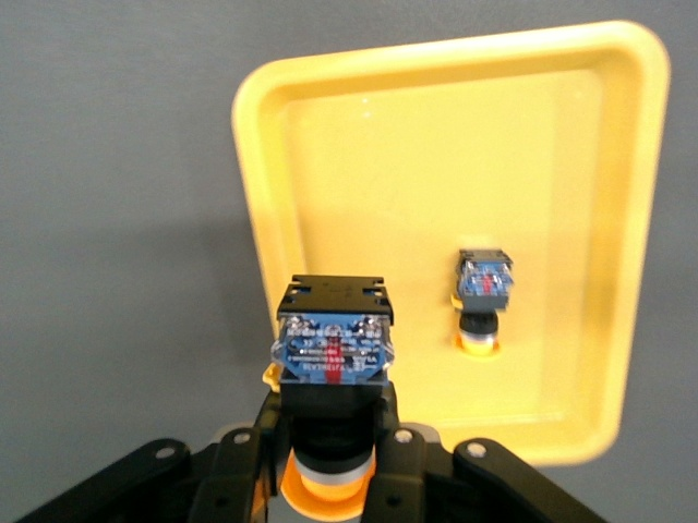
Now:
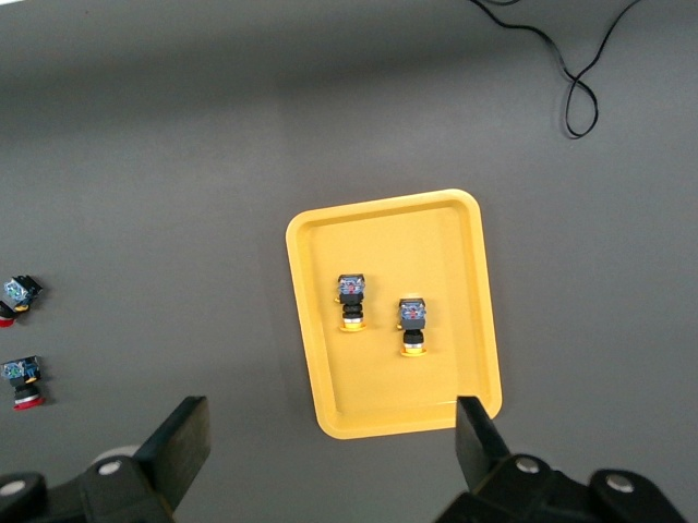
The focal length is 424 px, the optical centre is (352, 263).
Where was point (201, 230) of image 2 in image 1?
[60, 98]
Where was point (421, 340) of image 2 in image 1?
[494, 329]
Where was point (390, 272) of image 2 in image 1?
[446, 201]
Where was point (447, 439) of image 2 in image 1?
hidden
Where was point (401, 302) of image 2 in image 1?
[466, 258]
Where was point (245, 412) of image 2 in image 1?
[183, 418]
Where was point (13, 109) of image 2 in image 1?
out of view
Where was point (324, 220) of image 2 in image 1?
[319, 84]
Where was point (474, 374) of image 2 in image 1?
[569, 378]
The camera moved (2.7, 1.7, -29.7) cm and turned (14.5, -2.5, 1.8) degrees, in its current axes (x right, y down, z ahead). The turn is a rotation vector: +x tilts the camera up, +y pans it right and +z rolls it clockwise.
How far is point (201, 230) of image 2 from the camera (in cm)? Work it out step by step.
Same point in image 1: (60, 98)
Lens distortion: small
Without the rotation = (60, 98) rotated by (-14.5, 2.5, -1.8) degrees = (99, 223)
Disparity in x = 99 - 201 = -102 px
Pixels from centre = 99 - 352 = -253 px
Depth = (focal length * move right - pixels from centre * move ahead) / disparity = (424 * 2.7 - (-253) * (-29.7)) / (-102) = (1144.8 - 7514.1) / (-102) = -6369.3 / (-102) = 62.4 cm
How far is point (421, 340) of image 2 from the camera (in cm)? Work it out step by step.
Same point in image 1: (494, 329)
Lens distortion: small
Without the rotation = (494, 329) rotated by (-14.5, 2.5, -1.8) degrees = (531, 443)
Disparity in x = 531 - 421 = 110 px
Pixels from centre = 531 - 352 = 179 px
Depth = (focal length * move right - pixels from centre * move ahead) / disparity = (424 * 2.7 - 179 * (-29.7)) / 110 = (1144.8 - (-5316.3)) / 110 = 6461.1 / 110 = 58.7 cm
